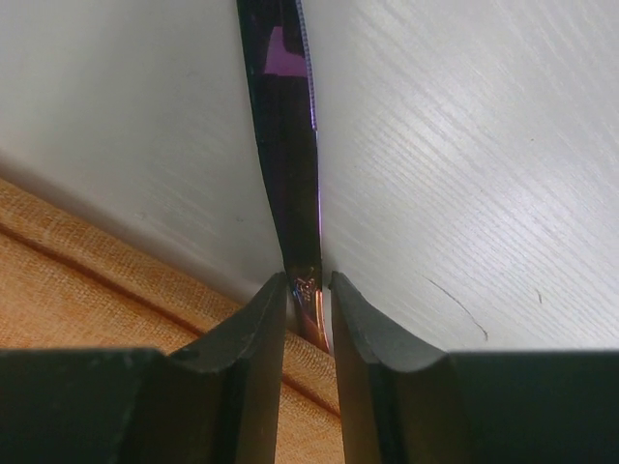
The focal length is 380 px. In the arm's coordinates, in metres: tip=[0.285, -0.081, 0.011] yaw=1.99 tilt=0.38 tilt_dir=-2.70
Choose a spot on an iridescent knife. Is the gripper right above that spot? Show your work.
Iridescent knife: pixel (276, 52)
Going straight down, the gripper lands at: (310, 280)
Offset right in the picture ≈ -0.010 m
Offset up in the picture ≈ 0.084 m
Picture right, in the arm's axes = (cos(yaw), sin(yaw)) = (cos(1.99), sin(1.99)) = (-0.407, 0.913)
Picture up, in the arm's axes = (-sin(yaw), cos(yaw)) = (-0.913, -0.407)
Move = offset right * picture right + offset up * picture up = -0.010 * (-0.407, 0.913) + 0.084 * (-0.913, -0.407) = (-0.073, -0.043) m
Target = tip + move = (0.285, -0.081) + (-0.073, -0.043) = (0.212, -0.124) m
Distance to move = sqrt((-0.073)^2 + (-0.043)^2) = 0.085 m
Lined up (within 0.02 m)? 0.085 >= 0.02, so no
